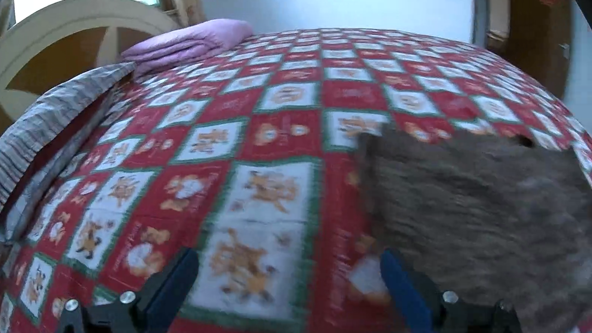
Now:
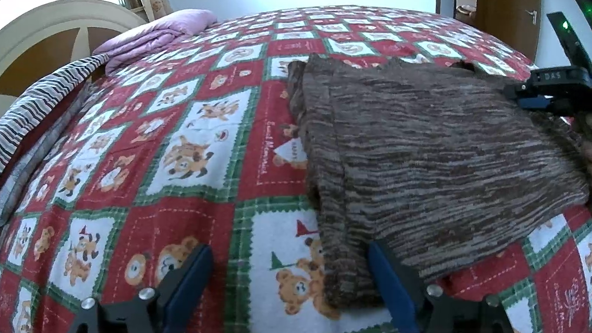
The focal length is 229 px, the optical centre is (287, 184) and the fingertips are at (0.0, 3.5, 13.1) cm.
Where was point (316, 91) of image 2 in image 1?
[395, 193]
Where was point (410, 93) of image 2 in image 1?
[485, 196]
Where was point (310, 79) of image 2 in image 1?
[386, 169]
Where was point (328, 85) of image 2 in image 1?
[407, 182]
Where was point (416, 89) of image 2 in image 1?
[491, 191]
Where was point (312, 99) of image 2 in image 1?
[392, 207]
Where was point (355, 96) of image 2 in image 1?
[436, 204]
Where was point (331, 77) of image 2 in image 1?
[407, 167]
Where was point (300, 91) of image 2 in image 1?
[376, 185]
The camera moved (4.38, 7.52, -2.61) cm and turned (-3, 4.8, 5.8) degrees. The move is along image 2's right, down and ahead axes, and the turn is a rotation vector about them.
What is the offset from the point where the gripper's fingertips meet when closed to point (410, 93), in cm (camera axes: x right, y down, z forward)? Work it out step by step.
Same point in image 1: (485, 196)
Lens distortion: too large to triangulate
Estimated depth ≈ 19.1 cm
Right of the camera ≈ 12.3 cm
Down from the camera ≈ -9.1 cm
From the fingertips = (right, down, depth) - fingertips = (12.3, -9.1, 19.1) - (0.0, 3.5, 13.1) = (12.3, -12.6, 6.0) cm
Between the fingers? no
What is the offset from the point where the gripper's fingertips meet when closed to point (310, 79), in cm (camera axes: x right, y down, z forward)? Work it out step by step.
Same point in image 1: (386, 169)
Lens distortion: too large to triangulate
Estimated depth ≈ 21.6 cm
Right of the camera ≈ 2.4 cm
Down from the camera ≈ -10.8 cm
From the fingertips = (right, down, depth) - fingertips = (2.4, -10.8, 21.6) - (0.0, 3.5, 13.1) = (2.4, -14.3, 8.5) cm
Between the fingers? no
